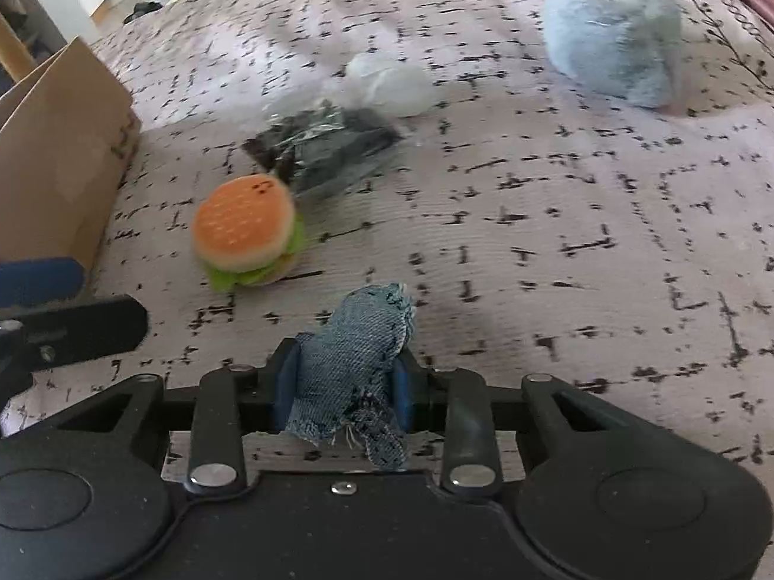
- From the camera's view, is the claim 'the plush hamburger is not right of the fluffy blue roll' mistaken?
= no
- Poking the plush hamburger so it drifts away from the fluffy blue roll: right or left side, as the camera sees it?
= right
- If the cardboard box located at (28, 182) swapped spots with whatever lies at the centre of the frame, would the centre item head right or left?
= left
